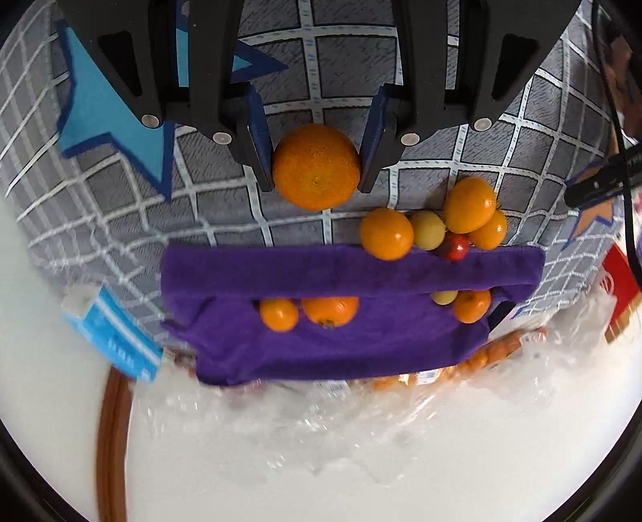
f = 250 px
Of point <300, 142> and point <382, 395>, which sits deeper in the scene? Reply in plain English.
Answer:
Point <382, 395>.
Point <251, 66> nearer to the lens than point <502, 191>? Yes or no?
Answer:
Yes
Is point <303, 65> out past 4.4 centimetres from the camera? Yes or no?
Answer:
Yes
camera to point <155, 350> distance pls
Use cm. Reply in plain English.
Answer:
Looks like 28 centimetres.
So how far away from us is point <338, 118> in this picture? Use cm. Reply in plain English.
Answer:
11 centimetres, roughly.
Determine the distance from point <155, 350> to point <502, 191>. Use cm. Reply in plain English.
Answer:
It's about 43 centimetres.
